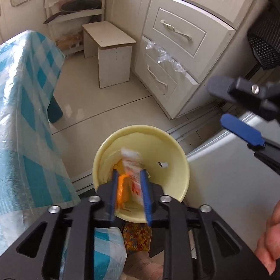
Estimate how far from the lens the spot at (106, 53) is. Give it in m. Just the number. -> 0.468
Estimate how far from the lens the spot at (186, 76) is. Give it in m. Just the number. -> 0.376
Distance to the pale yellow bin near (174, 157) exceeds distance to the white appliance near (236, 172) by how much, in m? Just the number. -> 0.119
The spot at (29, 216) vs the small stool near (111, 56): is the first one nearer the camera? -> Yes
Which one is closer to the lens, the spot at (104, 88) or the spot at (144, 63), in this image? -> spot at (144, 63)
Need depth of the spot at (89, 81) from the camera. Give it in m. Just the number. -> 0.645
